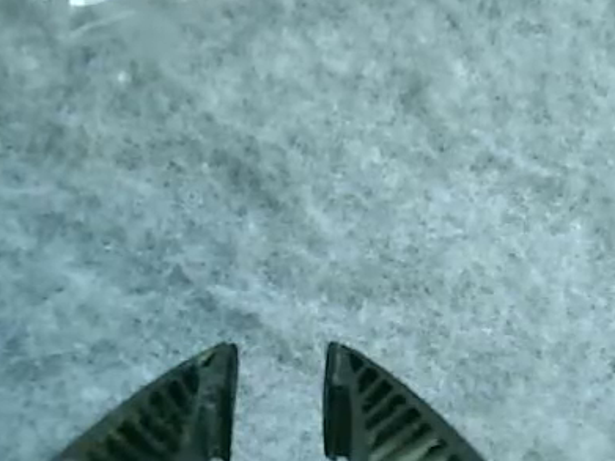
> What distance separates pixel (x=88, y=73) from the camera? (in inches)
roughly 5.5 in
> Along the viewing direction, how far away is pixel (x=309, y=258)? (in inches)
roughly 5.8 in
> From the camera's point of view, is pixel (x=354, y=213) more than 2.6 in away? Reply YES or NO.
YES
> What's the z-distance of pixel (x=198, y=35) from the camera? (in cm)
roughly 14.7 cm
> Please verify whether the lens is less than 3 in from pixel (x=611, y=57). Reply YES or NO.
NO
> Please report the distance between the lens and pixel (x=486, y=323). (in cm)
roughly 15.6 cm
